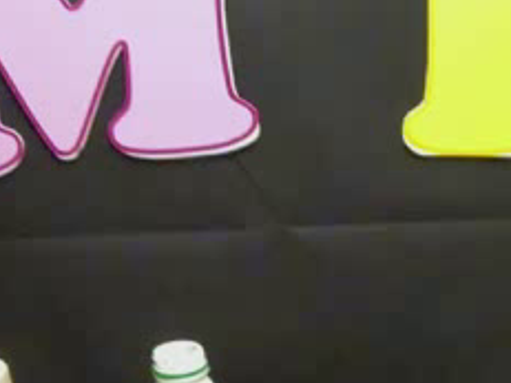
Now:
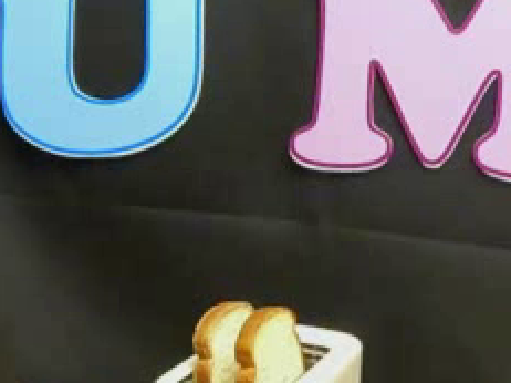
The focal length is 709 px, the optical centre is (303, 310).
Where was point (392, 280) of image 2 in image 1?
[54, 287]
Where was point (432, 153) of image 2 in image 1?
[66, 143]
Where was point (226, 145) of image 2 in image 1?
out of view
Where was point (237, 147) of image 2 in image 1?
out of view
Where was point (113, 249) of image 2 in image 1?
out of view
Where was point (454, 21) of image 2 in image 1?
out of view
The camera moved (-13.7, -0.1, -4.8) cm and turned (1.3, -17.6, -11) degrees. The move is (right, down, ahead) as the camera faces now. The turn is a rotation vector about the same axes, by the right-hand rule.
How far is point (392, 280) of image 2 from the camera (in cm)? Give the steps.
In image 1: (54, 287)
Lens distortion: too large to triangulate
Estimated depth ≈ 81.1 cm
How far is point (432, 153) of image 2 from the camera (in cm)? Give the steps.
In image 1: (66, 143)
Lens distortion: too large to triangulate
Estimated depth ≈ 76.8 cm
